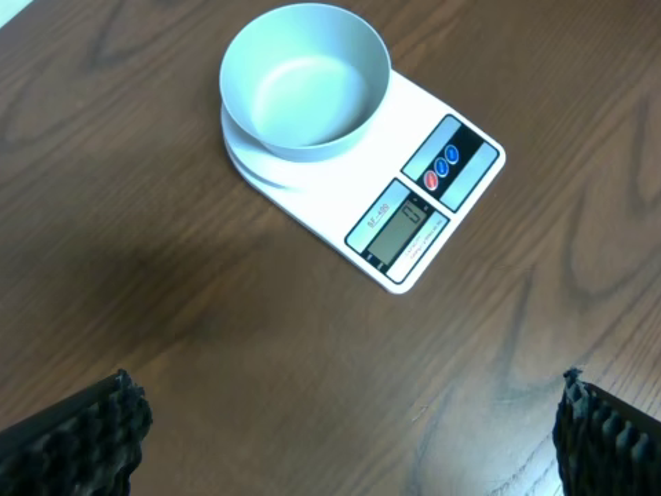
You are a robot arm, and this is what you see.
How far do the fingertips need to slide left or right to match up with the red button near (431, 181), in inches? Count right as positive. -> 2.4
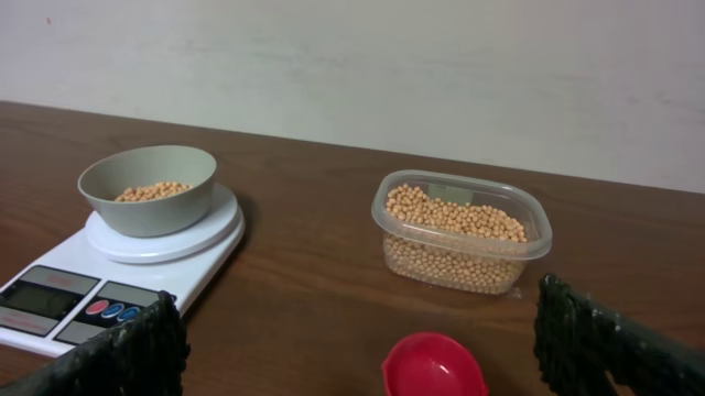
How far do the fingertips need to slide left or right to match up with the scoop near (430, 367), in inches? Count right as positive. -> 2.3
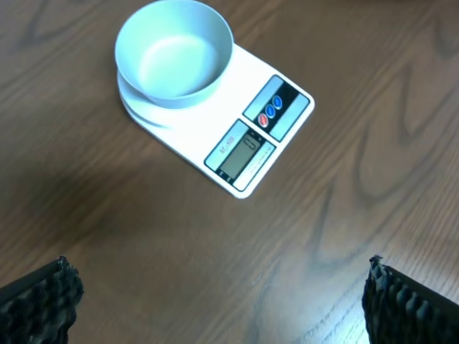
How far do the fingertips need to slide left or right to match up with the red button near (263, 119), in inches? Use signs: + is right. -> 1.8
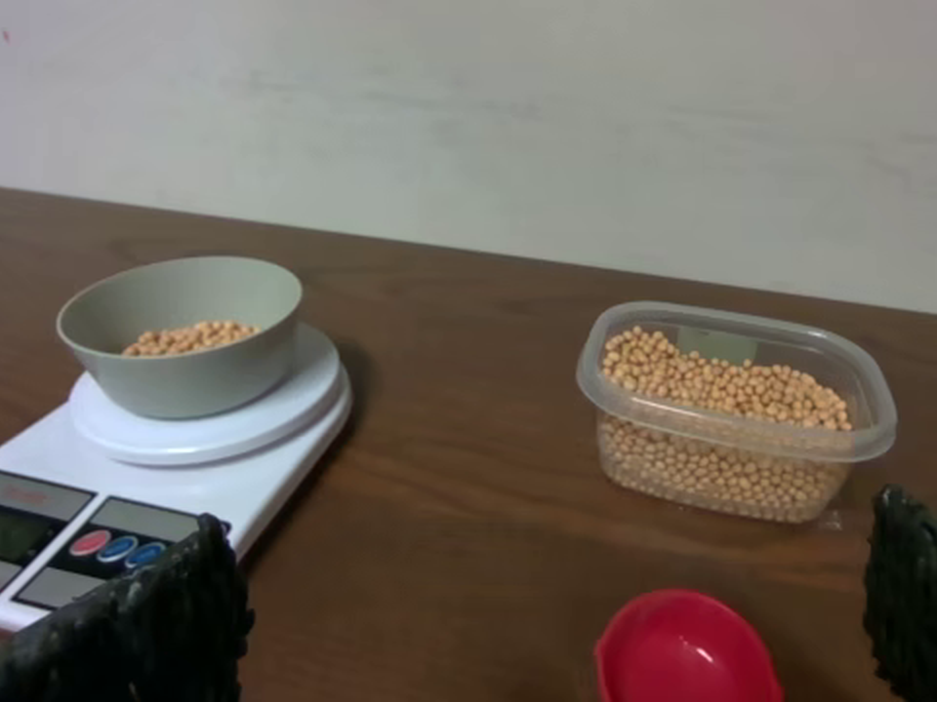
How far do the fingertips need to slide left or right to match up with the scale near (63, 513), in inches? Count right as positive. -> -8.7
